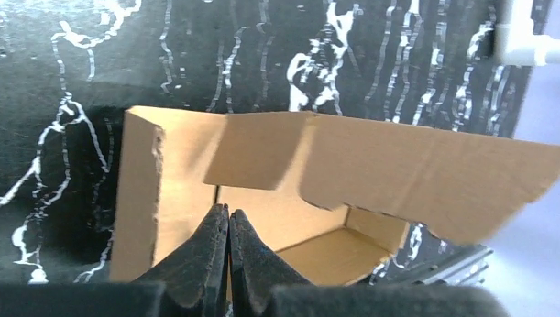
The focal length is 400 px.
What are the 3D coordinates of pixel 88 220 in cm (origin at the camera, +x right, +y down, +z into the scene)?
(-9.3, 3.0, 18.2)

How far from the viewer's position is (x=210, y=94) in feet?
0.71

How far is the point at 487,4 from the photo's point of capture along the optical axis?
462mm

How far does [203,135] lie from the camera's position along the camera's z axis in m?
0.18

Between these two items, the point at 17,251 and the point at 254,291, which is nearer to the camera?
the point at 254,291

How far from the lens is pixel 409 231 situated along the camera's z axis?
1.537ft

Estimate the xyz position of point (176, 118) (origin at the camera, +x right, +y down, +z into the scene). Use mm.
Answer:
(-44, -17, 165)

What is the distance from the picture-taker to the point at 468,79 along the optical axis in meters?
0.48

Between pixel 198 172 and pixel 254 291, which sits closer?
pixel 254 291

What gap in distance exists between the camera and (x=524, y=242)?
700 mm

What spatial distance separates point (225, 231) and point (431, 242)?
46.5 cm

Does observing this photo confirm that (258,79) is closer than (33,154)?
No

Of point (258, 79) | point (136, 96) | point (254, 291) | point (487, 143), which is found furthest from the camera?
point (258, 79)

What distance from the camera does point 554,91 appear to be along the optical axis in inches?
25.84

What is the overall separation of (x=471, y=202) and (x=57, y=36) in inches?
6.44

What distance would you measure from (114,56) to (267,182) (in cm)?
9.1

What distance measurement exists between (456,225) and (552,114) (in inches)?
25.79

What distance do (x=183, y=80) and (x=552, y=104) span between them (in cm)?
65.2

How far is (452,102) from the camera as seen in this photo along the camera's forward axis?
460 mm

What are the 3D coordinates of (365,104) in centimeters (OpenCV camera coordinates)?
(6.8, -4.3, 33.4)

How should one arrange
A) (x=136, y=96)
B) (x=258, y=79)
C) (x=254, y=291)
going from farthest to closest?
(x=258, y=79)
(x=136, y=96)
(x=254, y=291)

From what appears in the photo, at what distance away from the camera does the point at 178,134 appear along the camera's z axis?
0.553ft

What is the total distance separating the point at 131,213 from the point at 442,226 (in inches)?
4.58
